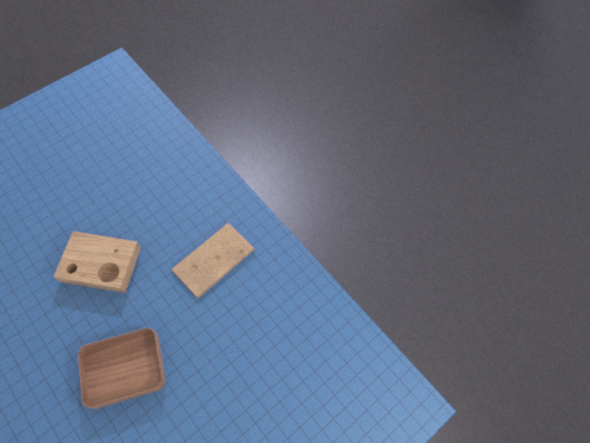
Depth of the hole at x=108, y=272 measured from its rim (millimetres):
24
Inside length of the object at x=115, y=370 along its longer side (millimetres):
163
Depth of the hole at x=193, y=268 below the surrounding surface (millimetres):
3
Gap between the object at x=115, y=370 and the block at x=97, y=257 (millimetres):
107
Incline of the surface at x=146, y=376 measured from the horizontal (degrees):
0
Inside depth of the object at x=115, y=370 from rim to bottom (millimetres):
30
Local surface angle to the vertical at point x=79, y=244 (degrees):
90
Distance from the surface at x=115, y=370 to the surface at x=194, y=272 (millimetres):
271
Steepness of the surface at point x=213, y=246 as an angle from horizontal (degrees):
0
